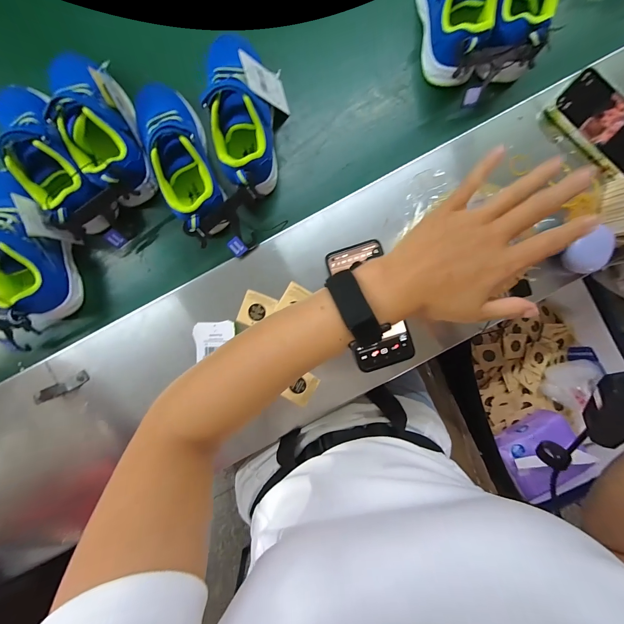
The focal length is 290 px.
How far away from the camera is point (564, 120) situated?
36.2cm

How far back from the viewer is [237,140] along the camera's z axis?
38.7cm

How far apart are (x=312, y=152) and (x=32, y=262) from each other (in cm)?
38.1

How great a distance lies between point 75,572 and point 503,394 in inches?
25.83

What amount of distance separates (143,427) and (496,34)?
571 mm

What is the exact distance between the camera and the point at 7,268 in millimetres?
360

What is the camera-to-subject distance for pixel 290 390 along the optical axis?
37.9 centimetres

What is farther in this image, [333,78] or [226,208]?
[333,78]

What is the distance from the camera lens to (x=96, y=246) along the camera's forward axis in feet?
1.372

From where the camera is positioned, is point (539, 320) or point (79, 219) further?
point (539, 320)

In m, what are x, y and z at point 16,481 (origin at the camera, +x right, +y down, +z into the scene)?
(-0.549, 0.315, 0.534)

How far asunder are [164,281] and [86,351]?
0.135 meters

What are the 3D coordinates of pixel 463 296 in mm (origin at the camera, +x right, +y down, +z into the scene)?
(115, -12, 218)

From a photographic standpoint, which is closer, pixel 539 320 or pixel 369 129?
pixel 369 129

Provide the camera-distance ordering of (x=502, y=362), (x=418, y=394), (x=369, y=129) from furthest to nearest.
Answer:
(x=502, y=362) > (x=418, y=394) > (x=369, y=129)

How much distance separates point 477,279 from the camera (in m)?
0.212

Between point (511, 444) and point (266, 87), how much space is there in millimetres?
692

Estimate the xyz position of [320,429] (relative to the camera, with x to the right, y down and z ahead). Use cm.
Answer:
(1.2, 15.1, 37.0)

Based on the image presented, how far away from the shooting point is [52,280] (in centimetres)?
36.6

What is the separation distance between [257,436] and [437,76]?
655mm

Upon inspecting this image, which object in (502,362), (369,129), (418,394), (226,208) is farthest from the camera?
(502,362)

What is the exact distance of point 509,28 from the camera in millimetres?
343

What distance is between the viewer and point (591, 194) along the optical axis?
1.214 ft
